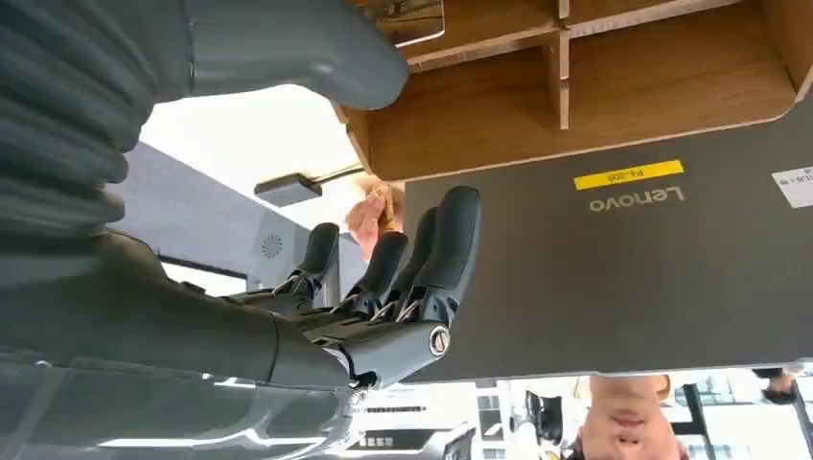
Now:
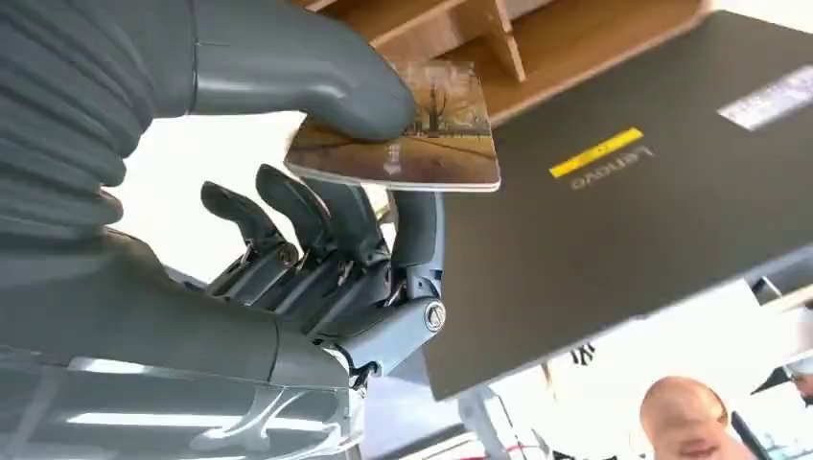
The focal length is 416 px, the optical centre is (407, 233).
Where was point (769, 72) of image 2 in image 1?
out of view
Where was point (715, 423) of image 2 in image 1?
[654, 397]
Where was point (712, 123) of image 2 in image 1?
[758, 187]
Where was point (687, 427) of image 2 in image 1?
[626, 401]
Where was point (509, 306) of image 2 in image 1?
[487, 315]
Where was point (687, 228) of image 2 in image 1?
[681, 299]
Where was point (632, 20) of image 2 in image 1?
[711, 89]
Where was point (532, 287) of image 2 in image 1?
[514, 305]
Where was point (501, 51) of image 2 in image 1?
[553, 85]
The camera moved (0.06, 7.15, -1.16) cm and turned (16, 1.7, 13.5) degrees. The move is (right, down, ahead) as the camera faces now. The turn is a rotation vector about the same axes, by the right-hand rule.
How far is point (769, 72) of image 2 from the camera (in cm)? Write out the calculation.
In image 1: out of view, so can't triangulate
Depth ≈ 29.9 cm
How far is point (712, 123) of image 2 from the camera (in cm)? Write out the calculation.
In image 1: (758, 187)
Lens distortion: small
Without the rotation = (758, 187) rotated by (-16, -1.7, -13.5) degrees = (725, 226)
Parallax in y = 226 − 123 = 103 px
Pixels from centre = 226 − 233 = -7 px
Depth = (focal length × move down − pixels from centre × move ahead) ÷ parallax = (416 × 7.15 − (-7) × (-1.16)) ÷ 103 = (2974.4 − 8.12) ÷ 103 = 2966.28 ÷ 103 = 28.8 cm
